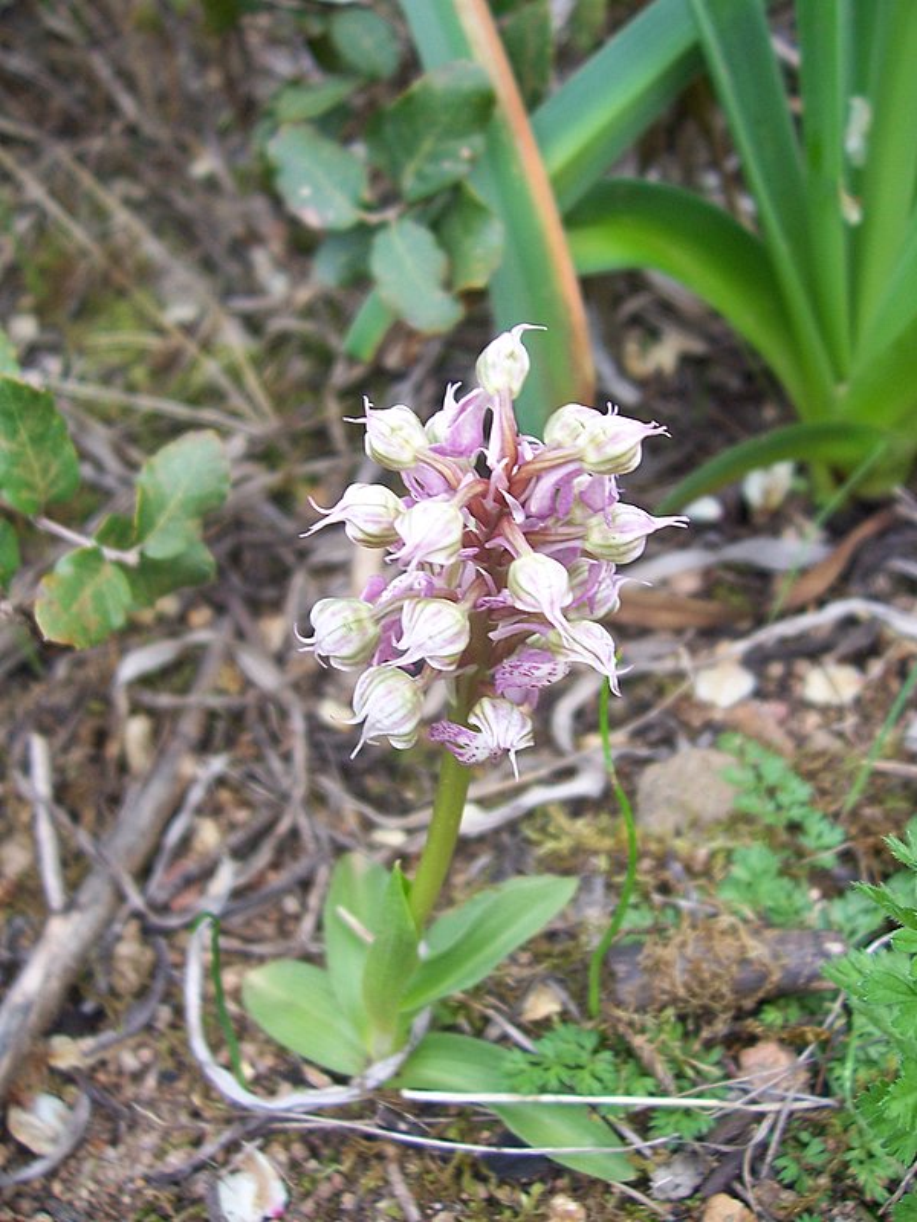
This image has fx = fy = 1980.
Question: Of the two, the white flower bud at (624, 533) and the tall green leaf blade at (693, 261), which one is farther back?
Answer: the tall green leaf blade

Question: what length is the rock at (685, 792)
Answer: 2.9 cm

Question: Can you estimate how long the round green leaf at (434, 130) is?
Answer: 3.8 cm

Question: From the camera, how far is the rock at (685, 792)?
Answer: 51.2 cm

